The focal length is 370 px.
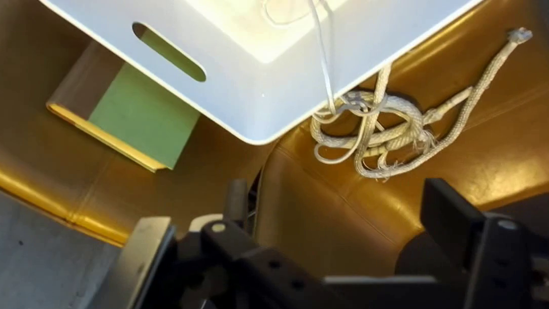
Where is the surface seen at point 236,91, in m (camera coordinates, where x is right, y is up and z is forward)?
(-0.049, 0.080, 0.476)

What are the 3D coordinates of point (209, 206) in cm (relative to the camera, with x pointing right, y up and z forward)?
(-8.6, -6.9, 49.5)

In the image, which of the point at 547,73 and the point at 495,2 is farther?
the point at 547,73

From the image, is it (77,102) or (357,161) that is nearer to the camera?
(77,102)

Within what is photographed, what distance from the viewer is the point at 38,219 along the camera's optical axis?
20.67 inches

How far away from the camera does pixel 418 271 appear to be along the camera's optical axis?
2.546ft

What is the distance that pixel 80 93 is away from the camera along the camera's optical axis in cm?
39.4

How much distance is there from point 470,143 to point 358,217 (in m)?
0.249

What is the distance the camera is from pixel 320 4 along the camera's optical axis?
18.84 inches

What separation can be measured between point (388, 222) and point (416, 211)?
0.061m

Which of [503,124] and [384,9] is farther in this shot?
[503,124]

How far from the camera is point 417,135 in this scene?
1.988 feet

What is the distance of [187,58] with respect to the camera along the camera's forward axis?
439mm

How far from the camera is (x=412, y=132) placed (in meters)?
0.603

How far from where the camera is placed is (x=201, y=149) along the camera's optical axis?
51.5 cm

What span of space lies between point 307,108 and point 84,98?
0.240 metres

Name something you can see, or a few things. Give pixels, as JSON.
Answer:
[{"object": "thin white cord", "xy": [319, 40]}]

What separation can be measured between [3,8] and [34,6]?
0.029 metres
